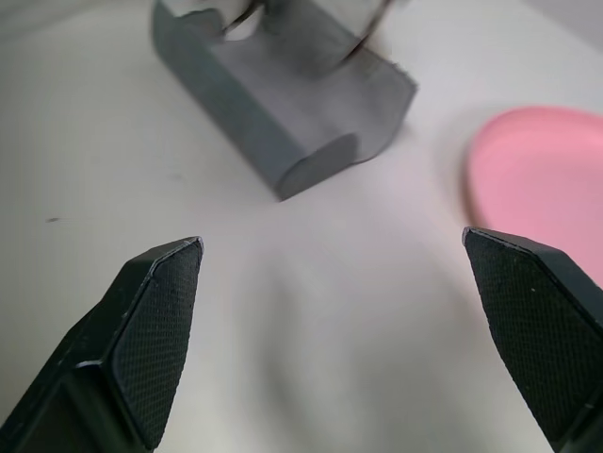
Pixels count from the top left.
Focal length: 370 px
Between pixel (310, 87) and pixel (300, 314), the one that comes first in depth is pixel (300, 314).
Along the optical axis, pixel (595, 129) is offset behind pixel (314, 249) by 81 millimeters.
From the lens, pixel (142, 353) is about 65 millimeters away.
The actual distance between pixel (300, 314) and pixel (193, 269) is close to 87 millimeters.
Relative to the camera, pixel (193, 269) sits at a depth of 95 millimeters.
